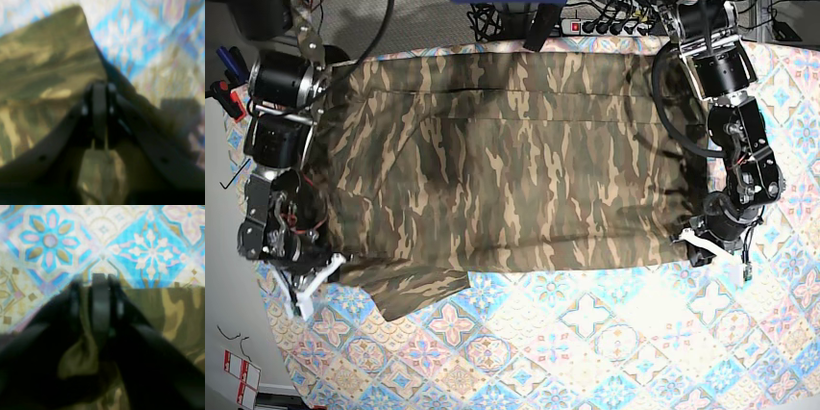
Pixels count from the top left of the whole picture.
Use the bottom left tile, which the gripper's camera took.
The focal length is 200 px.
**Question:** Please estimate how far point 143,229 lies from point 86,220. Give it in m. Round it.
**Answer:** In the real scene, point 143,229 and point 86,220 are separated by 0.08 m, point to point.

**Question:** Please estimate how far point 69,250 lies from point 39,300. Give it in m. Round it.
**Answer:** In the real scene, point 69,250 and point 39,300 are separated by 0.07 m, point to point.

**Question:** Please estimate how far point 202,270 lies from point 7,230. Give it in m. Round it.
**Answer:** In the real scene, point 202,270 and point 7,230 are separated by 0.25 m, point to point.

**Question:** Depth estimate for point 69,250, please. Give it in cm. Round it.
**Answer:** The range from the camera to point 69,250 is 23 cm.

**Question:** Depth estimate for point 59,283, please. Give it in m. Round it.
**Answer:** Point 59,283 lies at roughly 0.22 m from the camera.

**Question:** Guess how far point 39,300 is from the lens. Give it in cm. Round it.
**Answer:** From the lens, point 39,300 is about 21 cm away.

